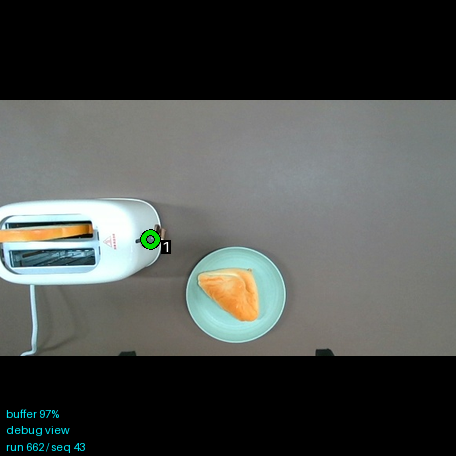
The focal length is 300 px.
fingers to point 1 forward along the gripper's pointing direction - 33.3 cm
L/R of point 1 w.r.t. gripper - Left
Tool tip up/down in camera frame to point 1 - Up
